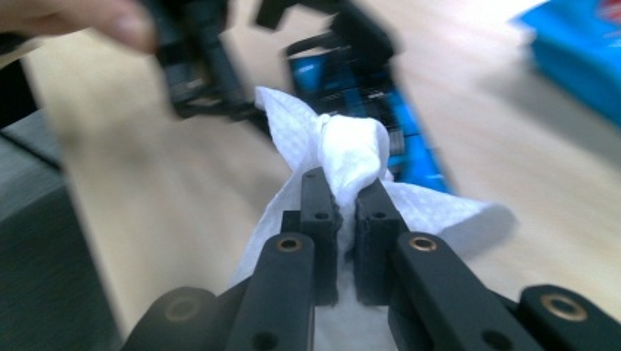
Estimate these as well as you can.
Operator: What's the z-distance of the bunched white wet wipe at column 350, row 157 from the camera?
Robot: 9.2 centimeters
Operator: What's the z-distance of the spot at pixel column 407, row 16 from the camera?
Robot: 25.6 centimeters
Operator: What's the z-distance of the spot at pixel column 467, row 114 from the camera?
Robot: 18.8 centimeters
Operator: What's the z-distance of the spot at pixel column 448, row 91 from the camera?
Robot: 20.2 centimeters
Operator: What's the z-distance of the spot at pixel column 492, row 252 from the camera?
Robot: 14.2 centimeters
